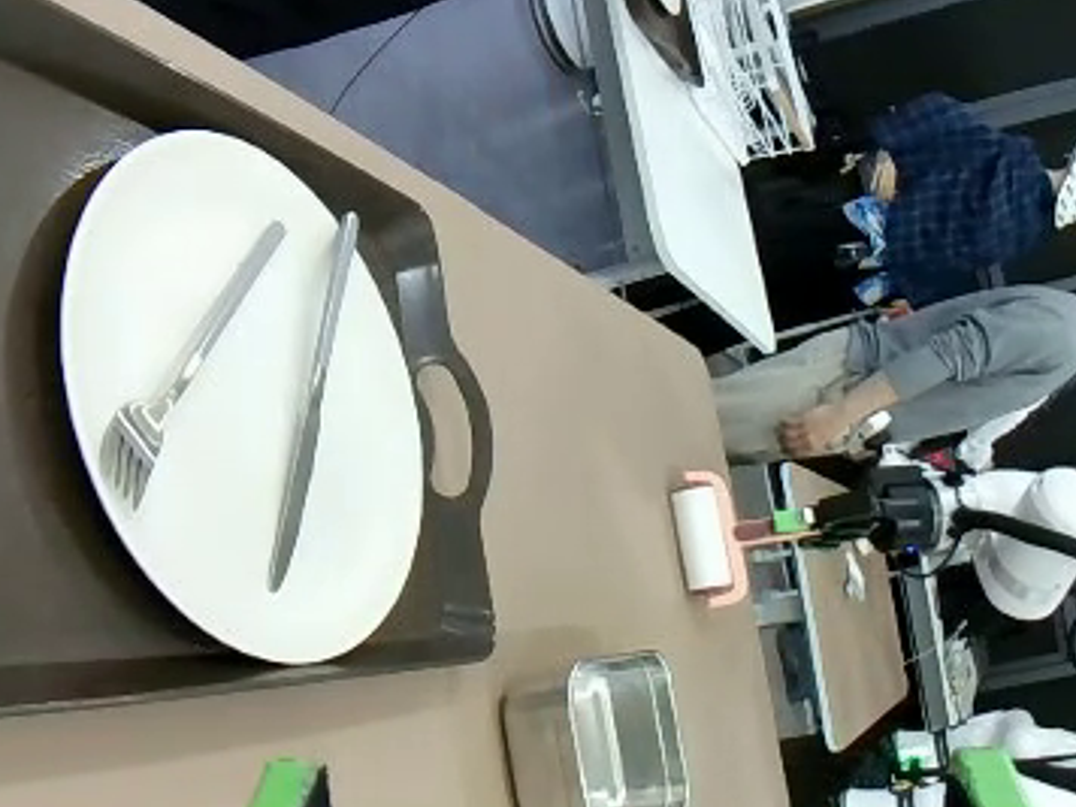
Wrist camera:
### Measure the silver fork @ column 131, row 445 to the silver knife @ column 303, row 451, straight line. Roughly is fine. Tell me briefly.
~4 inches

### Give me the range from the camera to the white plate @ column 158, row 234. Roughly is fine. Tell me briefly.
About 18 inches from the camera.

